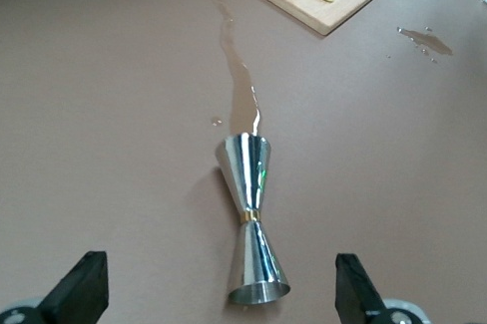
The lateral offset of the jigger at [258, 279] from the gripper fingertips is 2 centimeters right.
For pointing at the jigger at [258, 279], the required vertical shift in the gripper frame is down.
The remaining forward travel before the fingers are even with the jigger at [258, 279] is 9 centimeters.
